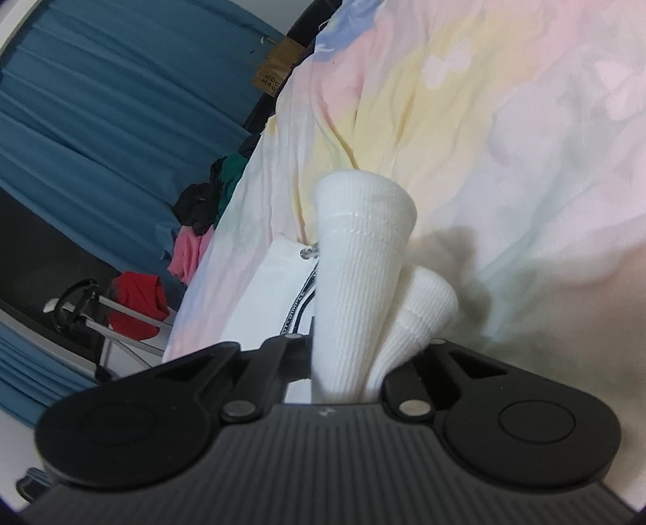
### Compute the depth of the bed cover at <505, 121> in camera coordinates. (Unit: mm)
165 mm

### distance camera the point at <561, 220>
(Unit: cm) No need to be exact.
12 cm

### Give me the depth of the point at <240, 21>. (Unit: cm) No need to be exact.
150 cm

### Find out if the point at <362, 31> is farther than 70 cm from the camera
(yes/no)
no

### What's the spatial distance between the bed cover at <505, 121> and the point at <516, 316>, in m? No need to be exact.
0.13 m

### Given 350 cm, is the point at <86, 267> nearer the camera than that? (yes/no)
yes

